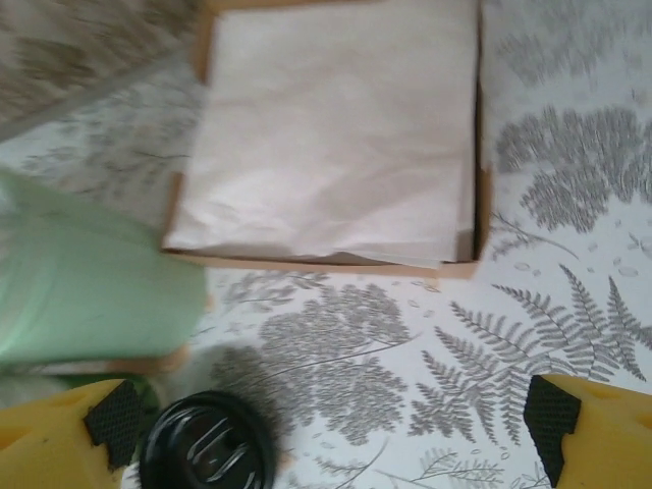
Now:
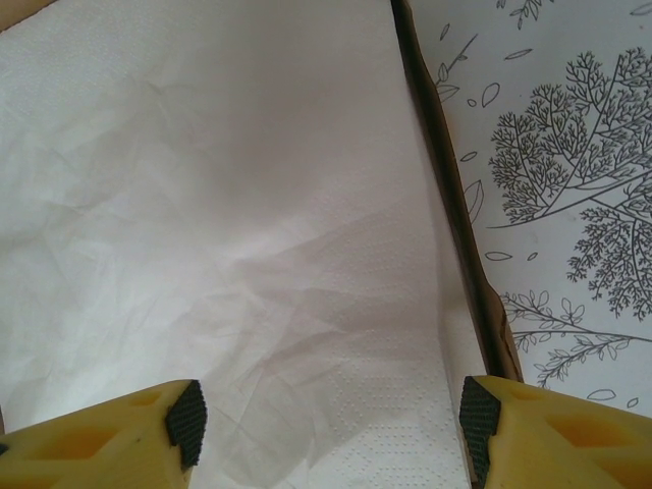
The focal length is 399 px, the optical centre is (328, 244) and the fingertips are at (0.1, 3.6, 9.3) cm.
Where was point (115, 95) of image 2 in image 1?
[329, 48]
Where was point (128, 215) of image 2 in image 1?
[317, 100]
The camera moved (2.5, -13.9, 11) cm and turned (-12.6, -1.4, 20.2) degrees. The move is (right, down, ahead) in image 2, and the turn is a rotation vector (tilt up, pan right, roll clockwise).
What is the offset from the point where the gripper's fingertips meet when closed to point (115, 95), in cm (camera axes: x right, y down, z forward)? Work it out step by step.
In image 1: (329, 48)
Lens distortion: small
Without the rotation = (329, 48) rotated by (12.6, 1.4, -20.2) degrees = (245, -61)
Shift in y = -61 - 95 = -156 px
Pixels from centre = -61 - 244 = -305 px
Depth = (focal length * move down - pixels from centre * move ahead) / shift = (399 * (-13.9) - (-305) * 11) / (-156) = (-5546.1 - (-3355)) / (-156) = -2191.1 / (-156) = 14.0 cm
Right of the camera = (x - centre x) * depth / focal length = (115 - 328) * 14.0 / 399 = -7.5 cm
Down from the camera = (y - centre y) * depth / focal length = (95 - 244) * 14.0 / 399 = -5.2 cm
From the fingertips = (right, down, depth) - fingertips = (-7.5, -5.2, 14.0) - (0.1, 3.6, 9.3) = (-7.6, -8.8, 4.7) cm
Between the fingers? no
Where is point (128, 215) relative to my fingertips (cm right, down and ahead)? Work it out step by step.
In image 1: (317, 100)
Lens distortion: small
Without the rotation = (317, 100) rotated by (12.6, 1.4, -20.2) degrees = (255, 6)
Shift in y = 6 - 215 = -209 px
Pixels from centre = 6 - 244 = -238 px
Depth = (focal length * move down - pixels from centre * move ahead) / shift = (399 * (-13.9) - (-238) * 11) / (-209) = (-5546.1 - (-2618)) / (-209) = -2928.1 / (-209) = 14.0 cm
Right of the camera = (x - centre x) * depth / focal length = (128 - 328) * 14.0 / 399 = -7.0 cm
Down from the camera = (y - centre y) * depth / focal length = (215 - 244) * 14.0 / 399 = -1.0 cm
From the fingertips = (right, down, depth) - fingertips = (-7.0, -1.0, 14.0) - (0.1, 3.6, 9.3) = (-7.1, -4.6, 4.7) cm
Between the fingers? no
